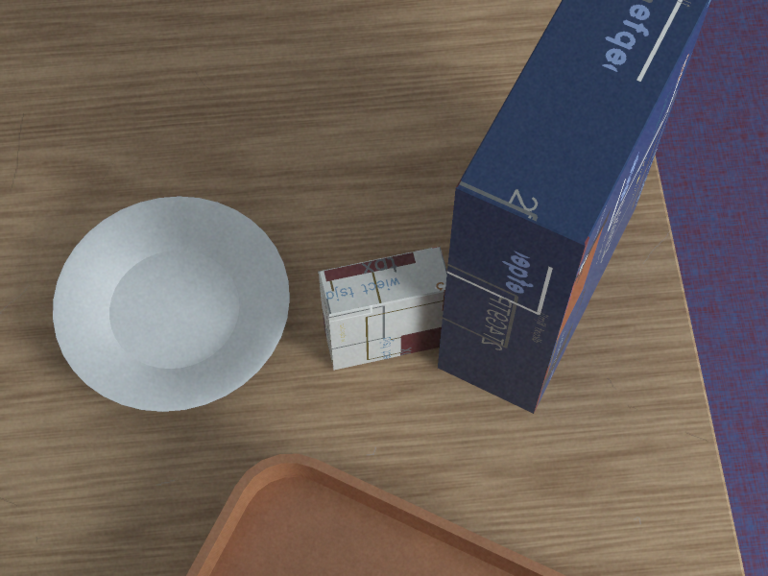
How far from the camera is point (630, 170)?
2.055 feet

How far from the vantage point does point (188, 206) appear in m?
0.809

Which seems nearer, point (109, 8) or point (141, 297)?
point (141, 297)

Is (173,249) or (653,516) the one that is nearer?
(653,516)

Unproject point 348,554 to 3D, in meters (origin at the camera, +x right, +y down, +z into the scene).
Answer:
(-0.020, 0.149, 0.729)

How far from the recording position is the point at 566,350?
784mm

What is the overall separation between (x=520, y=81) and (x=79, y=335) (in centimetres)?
32.2

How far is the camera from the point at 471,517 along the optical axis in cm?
74.1

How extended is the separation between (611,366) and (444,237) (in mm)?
130

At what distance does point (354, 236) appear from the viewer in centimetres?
81.7

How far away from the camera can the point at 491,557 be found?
0.713 m

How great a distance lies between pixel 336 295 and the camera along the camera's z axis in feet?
2.332

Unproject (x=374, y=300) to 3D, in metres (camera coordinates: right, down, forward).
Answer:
(-0.005, 0.007, 0.709)

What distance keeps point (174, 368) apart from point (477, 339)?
18.7 centimetres

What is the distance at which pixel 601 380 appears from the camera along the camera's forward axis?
0.776 meters

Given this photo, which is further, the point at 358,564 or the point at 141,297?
the point at 141,297

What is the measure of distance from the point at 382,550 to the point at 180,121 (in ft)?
1.028
